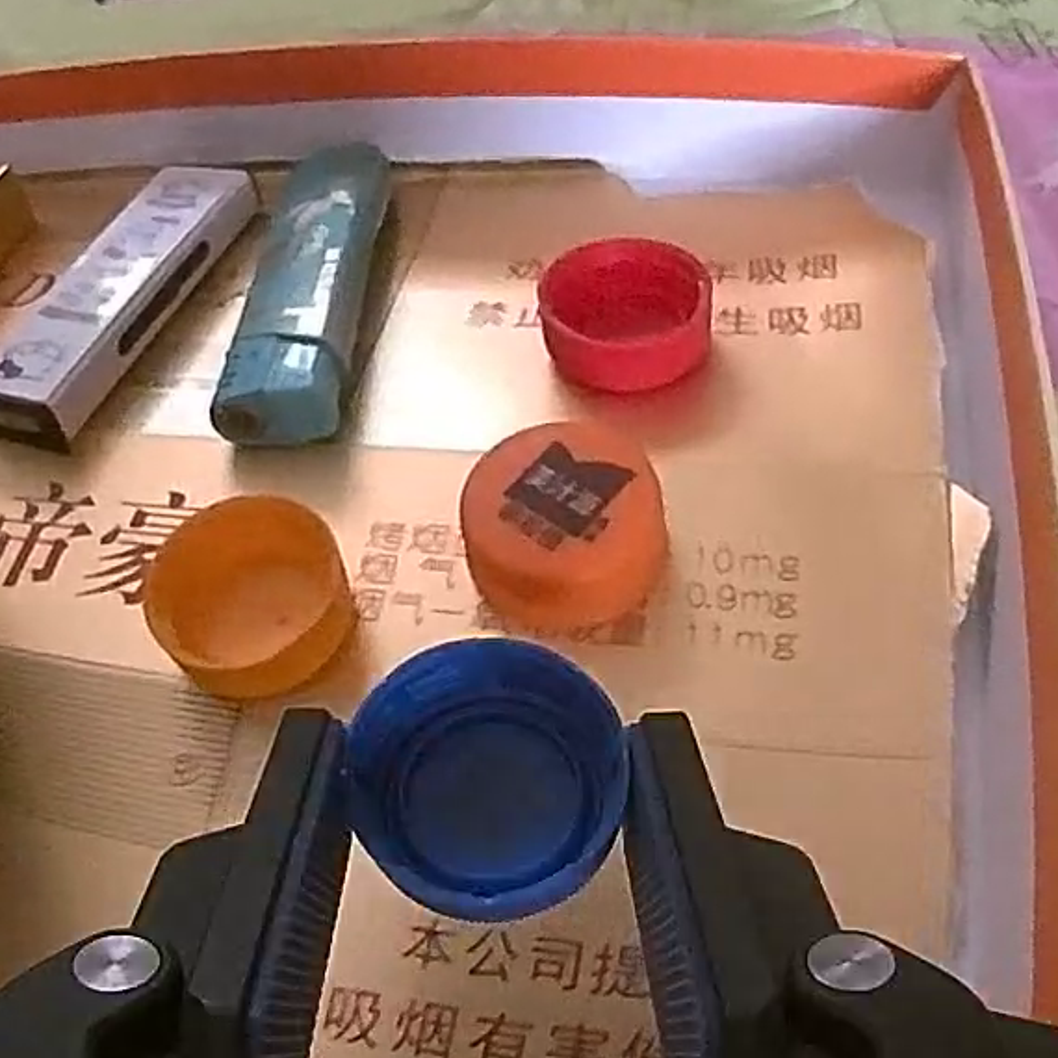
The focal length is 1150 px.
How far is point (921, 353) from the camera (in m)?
0.192
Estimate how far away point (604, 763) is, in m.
0.119
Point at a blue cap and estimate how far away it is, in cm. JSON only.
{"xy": [485, 767], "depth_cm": 12.4}
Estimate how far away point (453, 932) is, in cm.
14.2
